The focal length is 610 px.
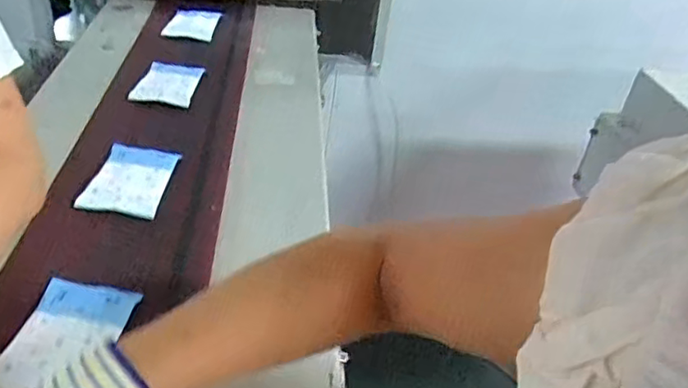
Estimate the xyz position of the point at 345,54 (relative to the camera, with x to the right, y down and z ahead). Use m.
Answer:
(-0.001, -0.323, 1.442)

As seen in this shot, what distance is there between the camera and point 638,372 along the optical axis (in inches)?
8.80

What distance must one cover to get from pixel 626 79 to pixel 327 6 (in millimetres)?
860

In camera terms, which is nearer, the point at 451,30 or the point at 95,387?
the point at 95,387

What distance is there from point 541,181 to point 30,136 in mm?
1329

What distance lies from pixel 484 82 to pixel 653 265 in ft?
4.628

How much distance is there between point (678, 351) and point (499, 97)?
4.880ft

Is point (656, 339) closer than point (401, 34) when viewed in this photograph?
Yes

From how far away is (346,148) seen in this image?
143.0 cm

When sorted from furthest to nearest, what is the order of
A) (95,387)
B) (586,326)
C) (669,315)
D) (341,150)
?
(341,150)
(95,387)
(586,326)
(669,315)

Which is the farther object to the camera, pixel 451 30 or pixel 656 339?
pixel 451 30

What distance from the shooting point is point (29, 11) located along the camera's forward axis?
1.205m

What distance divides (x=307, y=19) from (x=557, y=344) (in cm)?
109.2

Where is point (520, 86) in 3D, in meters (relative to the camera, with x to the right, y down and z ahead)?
(0.445, -0.271, 1.624)

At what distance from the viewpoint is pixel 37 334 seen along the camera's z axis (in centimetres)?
47.5

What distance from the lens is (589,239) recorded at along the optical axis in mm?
246

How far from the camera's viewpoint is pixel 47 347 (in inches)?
18.22

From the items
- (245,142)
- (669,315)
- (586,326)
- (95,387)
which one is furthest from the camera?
(245,142)

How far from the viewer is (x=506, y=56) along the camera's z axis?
1500mm

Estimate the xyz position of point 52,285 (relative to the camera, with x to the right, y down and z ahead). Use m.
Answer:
(-0.266, 0.083, 0.526)

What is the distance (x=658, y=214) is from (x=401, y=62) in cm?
127.2

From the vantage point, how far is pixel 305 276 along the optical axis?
0.365 meters

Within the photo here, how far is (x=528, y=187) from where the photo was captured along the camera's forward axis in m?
1.606
